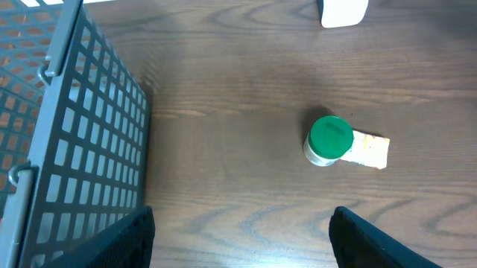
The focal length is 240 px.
1. Figure out the distance from the fingertips to the green-lidded jar. I need it in cm.
30.5
